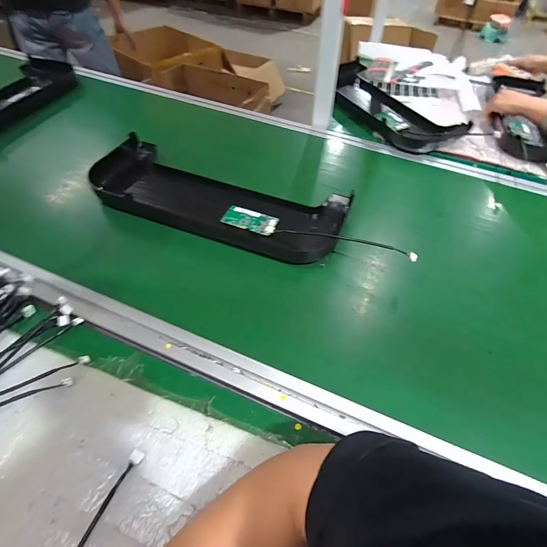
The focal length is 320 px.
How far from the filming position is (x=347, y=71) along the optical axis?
1004 millimetres

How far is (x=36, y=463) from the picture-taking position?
350 mm

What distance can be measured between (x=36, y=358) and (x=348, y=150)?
0.731m

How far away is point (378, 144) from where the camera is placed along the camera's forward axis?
2.569ft

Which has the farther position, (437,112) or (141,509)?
(437,112)

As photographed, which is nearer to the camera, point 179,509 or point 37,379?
point 179,509

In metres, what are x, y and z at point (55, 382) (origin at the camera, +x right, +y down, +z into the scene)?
(-0.249, 0.124, 0.391)

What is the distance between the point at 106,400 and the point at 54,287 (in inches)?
7.71

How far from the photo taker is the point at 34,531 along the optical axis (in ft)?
1.032

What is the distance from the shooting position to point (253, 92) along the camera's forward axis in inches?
64.40

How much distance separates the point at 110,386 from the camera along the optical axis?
0.396 m

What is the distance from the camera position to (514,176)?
0.701m

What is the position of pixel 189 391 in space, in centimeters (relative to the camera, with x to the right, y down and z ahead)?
(-9.9, 14.2, 39.6)

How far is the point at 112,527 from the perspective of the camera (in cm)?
31.3

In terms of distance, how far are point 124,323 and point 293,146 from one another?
0.586 meters

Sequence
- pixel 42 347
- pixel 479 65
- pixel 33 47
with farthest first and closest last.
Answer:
pixel 33 47 → pixel 479 65 → pixel 42 347

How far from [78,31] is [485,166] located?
175.7 centimetres

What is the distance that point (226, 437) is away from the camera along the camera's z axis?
1.180 feet

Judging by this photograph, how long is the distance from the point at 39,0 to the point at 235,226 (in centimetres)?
172.2

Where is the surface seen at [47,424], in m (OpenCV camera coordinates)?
(-0.243, 0.163, 0.370)

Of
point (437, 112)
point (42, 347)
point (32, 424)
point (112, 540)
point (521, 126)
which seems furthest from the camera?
point (437, 112)

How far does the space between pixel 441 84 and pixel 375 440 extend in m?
1.140

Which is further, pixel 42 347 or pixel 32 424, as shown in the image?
pixel 42 347
